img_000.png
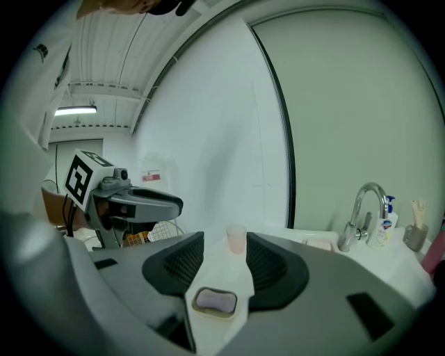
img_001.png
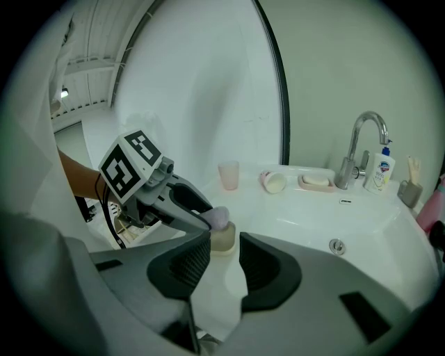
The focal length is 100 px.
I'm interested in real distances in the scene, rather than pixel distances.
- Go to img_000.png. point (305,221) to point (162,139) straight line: 1542 millimetres
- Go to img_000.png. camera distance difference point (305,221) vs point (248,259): 326 millimetres
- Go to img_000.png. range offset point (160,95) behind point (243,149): 748 millimetres
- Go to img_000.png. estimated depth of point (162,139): 1160 millimetres
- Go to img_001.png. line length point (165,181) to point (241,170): 378 millimetres
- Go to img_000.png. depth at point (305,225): 419 millimetres
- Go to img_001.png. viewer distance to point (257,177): 440 millimetres
